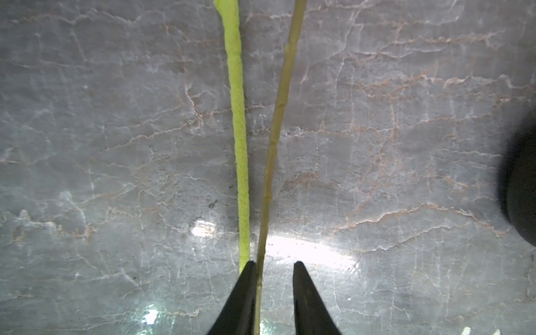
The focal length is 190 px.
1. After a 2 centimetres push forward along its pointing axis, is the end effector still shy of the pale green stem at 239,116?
yes
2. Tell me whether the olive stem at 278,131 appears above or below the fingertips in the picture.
above
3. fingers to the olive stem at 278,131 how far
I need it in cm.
about 7.0 centimetres
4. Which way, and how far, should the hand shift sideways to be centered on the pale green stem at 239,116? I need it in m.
left: 0.018 metres
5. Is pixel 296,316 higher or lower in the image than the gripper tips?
lower
